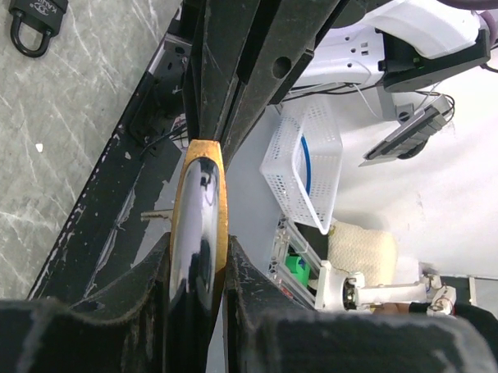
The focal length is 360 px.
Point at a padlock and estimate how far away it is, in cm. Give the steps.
Location: (34, 15)
Edge pixels: (11, 28), (59, 28)
Size in the image = 59 - 11 = 48 px
Actual size ≈ 5.1 cm
Distance from the camera = focal length * actual size / size in the image = 360 * 5.1 / 48 = 38.2 cm
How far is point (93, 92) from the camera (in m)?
0.480
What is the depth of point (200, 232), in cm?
10.0
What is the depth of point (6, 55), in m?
0.390
